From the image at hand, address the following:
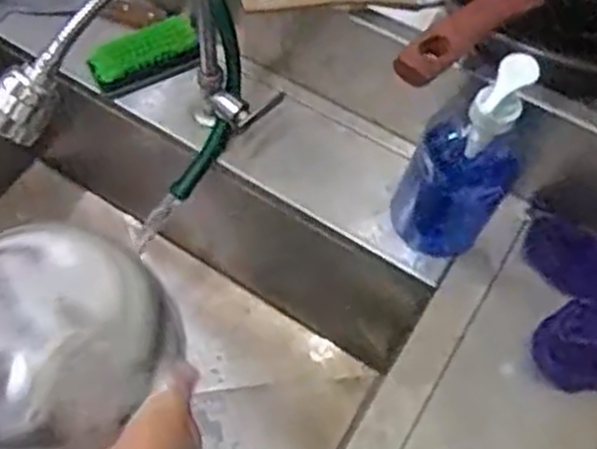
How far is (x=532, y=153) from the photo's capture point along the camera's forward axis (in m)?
0.822

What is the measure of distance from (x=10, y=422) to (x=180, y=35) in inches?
20.58

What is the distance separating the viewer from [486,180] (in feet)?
2.379

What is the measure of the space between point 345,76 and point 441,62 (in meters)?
0.307

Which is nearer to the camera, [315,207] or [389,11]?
[389,11]

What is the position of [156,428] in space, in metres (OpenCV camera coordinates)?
(-0.090, 0.127, 0.486)

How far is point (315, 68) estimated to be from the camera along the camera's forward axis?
0.873m

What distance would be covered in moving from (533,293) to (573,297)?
34 mm

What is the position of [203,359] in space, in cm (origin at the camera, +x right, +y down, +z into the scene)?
(-13.0, 18.0, 104.7)

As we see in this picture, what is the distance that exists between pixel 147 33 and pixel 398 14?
0.293 metres

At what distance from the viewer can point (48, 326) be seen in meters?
0.480

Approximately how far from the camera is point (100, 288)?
1.641 ft

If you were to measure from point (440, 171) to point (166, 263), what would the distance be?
0.472m

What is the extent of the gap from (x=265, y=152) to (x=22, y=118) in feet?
1.121

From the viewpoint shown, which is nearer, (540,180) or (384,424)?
(384,424)

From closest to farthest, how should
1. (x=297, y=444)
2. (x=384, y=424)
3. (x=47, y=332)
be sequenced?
(x=47, y=332)
(x=384, y=424)
(x=297, y=444)

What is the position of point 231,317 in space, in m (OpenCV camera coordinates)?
(-0.095, 0.125, 1.069)

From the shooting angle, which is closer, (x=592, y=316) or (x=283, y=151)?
(x=592, y=316)

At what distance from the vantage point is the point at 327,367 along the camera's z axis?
1045 mm

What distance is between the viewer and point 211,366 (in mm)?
1043

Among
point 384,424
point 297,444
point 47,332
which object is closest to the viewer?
point 47,332

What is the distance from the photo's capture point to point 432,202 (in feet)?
2.498

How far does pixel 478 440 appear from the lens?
0.757 meters
